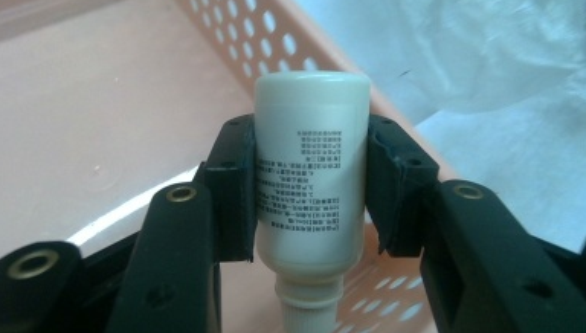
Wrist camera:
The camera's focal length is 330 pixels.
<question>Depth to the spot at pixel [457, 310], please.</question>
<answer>67 millimeters</answer>
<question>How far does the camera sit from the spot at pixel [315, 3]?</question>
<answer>246 millimeters</answer>
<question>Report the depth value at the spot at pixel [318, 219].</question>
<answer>94 millimeters</answer>
